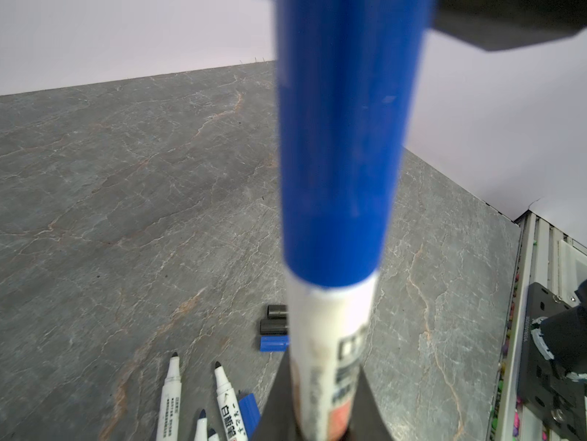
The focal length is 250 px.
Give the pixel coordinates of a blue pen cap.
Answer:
(339,153)

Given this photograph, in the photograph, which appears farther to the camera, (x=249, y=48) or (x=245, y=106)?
(x=249, y=48)

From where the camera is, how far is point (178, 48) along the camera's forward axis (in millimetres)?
511

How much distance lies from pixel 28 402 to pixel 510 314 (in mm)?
514

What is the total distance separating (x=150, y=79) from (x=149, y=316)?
434mm

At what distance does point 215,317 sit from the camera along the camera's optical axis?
0.835ft

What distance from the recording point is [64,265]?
259 millimetres

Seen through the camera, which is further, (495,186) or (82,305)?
(495,186)

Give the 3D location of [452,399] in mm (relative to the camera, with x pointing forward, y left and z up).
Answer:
(247, -166, -174)

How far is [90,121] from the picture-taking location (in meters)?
0.39

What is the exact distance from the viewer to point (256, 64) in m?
0.63

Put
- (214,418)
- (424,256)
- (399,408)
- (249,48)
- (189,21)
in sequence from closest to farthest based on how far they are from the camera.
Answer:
1. (214,418)
2. (399,408)
3. (424,256)
4. (189,21)
5. (249,48)

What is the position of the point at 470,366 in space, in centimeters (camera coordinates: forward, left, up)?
(27.1, -20.5, -15.7)

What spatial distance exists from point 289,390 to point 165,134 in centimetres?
42.0

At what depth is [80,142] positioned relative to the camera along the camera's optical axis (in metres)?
0.36

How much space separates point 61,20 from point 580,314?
2.533ft

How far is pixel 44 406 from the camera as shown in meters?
0.20

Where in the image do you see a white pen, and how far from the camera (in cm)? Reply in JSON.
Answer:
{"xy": [325, 344], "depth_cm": 4.2}

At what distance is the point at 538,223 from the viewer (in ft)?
1.59
